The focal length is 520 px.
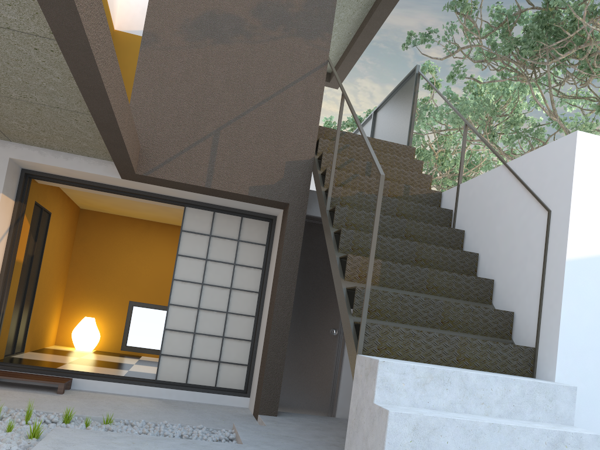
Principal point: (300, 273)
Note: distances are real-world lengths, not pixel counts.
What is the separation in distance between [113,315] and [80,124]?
172 inches

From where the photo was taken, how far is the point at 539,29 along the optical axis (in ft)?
17.1

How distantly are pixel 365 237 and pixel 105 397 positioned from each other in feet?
9.43

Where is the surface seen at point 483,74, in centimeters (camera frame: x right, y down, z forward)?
(626, -679, 1763)

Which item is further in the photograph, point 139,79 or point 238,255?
point 238,255

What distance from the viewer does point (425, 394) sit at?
8.60ft

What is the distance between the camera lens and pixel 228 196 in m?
4.98

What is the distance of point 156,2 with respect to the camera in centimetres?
476

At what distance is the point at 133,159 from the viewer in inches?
172

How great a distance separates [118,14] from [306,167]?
5254mm

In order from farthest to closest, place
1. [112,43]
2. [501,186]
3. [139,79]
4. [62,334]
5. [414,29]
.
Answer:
[414,29], [62,334], [139,79], [501,186], [112,43]

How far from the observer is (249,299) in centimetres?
555

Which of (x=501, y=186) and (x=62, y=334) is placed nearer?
(x=501, y=186)

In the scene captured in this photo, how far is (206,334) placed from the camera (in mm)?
5403

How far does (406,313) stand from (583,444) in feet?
3.84

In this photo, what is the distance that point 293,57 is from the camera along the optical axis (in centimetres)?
502

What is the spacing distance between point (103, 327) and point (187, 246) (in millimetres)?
3091

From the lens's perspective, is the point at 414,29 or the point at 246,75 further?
the point at 414,29

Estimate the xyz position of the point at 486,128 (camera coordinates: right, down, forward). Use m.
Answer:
(2.43, -1.89, 6.74)

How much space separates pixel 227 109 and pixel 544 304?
3246 millimetres

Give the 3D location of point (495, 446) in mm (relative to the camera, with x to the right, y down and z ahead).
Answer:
(935, 822, 2468)

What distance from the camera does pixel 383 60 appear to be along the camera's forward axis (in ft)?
59.2

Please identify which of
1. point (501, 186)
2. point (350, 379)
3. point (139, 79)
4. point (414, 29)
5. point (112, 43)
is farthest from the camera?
point (414, 29)
